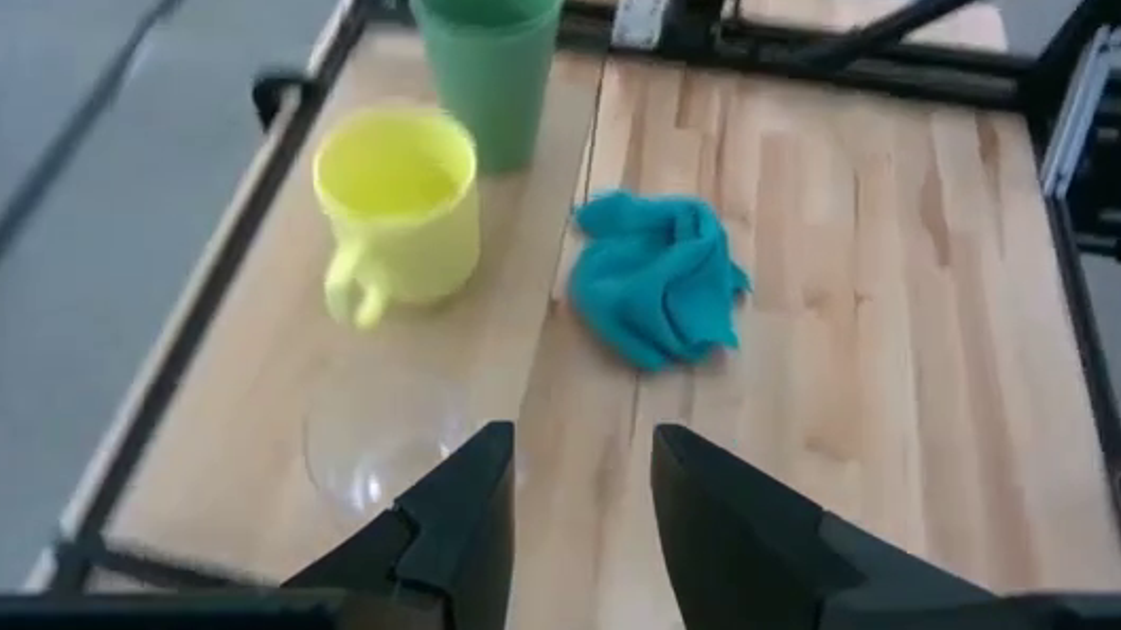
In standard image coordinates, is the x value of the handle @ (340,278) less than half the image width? Yes.
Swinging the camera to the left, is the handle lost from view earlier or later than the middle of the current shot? Later.
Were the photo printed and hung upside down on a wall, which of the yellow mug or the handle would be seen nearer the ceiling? The handle.
